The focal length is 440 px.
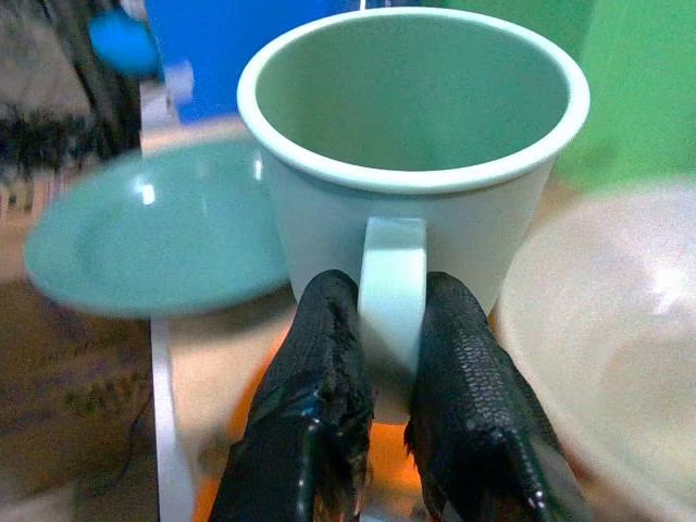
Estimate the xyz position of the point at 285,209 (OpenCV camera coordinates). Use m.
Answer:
(-0.016, -0.012, 0.108)

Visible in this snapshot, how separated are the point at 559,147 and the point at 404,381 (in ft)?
0.180

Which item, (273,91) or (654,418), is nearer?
(273,91)

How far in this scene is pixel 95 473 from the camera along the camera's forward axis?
0.879 m

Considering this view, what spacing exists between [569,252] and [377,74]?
0.121 metres

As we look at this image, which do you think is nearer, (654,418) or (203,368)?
(654,418)

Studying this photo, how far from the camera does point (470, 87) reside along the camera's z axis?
135 mm

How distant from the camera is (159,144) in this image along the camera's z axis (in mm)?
439

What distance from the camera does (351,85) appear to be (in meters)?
0.140

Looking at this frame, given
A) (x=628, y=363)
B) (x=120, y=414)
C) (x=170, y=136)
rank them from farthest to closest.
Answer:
(x=120, y=414) > (x=170, y=136) > (x=628, y=363)

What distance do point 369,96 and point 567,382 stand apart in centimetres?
13.8

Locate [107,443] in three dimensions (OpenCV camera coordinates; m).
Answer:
(-0.471, 0.359, 0.855)

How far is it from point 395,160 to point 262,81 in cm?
6.7

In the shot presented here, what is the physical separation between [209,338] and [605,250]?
19.9 centimetres

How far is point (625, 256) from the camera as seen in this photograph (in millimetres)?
201

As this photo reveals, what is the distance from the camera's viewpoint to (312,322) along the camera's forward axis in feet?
0.243

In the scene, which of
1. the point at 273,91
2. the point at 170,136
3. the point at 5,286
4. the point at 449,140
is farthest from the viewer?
the point at 5,286

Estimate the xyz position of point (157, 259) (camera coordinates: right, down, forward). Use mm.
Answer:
(-128, 1, 293)

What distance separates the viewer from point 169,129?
1.528 feet

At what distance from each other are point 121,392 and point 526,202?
85.9 cm

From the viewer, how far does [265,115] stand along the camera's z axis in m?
0.111

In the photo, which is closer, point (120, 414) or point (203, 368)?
point (203, 368)

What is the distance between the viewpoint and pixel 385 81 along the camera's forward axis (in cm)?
14.1
